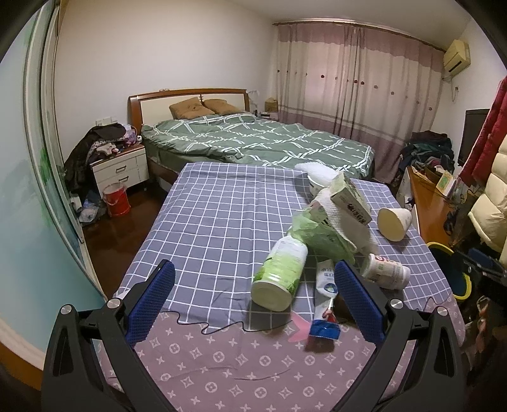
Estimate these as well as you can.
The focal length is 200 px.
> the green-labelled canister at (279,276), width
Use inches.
I'd say 1.9 inches.
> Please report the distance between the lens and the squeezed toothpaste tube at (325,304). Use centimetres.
Approximately 21.2 centimetres.
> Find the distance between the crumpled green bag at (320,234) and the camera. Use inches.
It's roughly 10.7 inches from the lens.
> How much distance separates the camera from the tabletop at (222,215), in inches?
Its depth is about 15.6 inches.
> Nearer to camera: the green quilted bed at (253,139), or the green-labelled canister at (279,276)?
Pretty sure it's the green-labelled canister.
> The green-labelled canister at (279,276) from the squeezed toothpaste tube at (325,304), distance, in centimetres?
~7.5 centimetres
